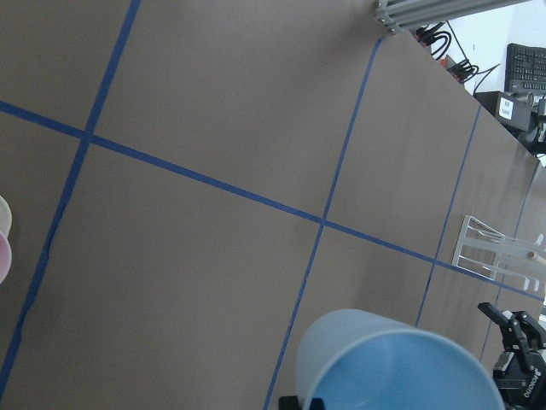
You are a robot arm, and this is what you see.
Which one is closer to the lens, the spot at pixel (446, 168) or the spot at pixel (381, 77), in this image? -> spot at pixel (381, 77)
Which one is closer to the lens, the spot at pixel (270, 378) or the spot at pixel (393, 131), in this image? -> spot at pixel (270, 378)
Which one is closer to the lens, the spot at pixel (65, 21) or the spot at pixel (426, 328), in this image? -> spot at pixel (65, 21)
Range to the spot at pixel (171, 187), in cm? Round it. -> 53
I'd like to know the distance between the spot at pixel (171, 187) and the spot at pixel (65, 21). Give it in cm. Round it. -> 22
